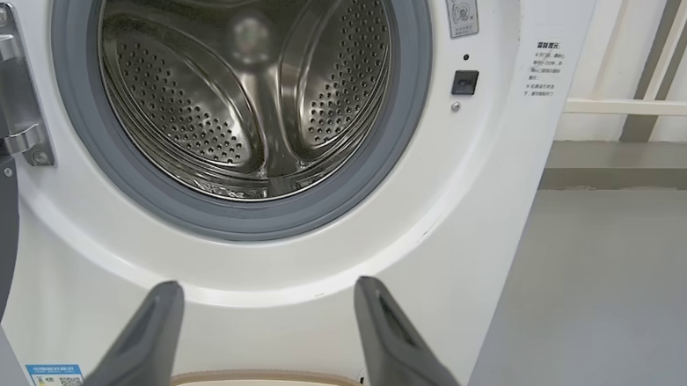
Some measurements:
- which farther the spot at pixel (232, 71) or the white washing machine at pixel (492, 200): The spot at pixel (232, 71).
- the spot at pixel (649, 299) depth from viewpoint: 36.3 inches.
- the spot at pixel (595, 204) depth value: 52.1 inches.
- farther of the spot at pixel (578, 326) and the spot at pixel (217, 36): The spot at pixel (578, 326).
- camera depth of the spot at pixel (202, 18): 24.7 inches.
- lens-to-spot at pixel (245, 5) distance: 24.6 inches.
